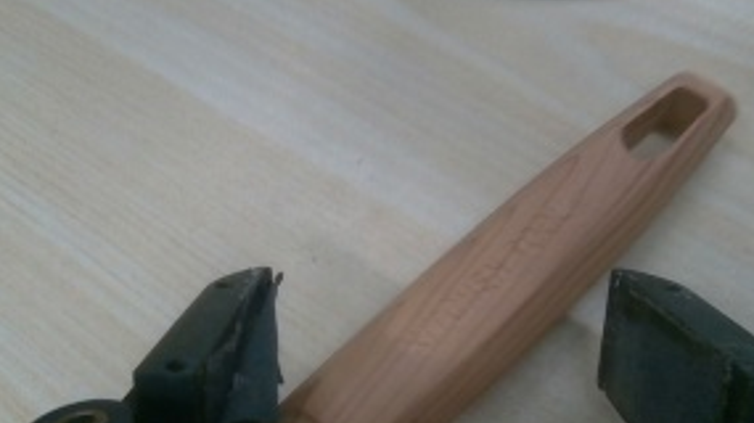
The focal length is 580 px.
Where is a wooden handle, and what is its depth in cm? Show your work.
Position in the image: (403, 379)
Edges: (451, 252), (536, 343)
Span in the image = √((536 - 451)² + (343 - 252)²) = 125 px
True span ≈ 2.3 cm
Distance = focal length × true span / span in the image = 580 × 2.3 / 125 = 10.7 cm
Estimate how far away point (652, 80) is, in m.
0.133
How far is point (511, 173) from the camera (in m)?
0.130
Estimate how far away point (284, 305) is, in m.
0.128
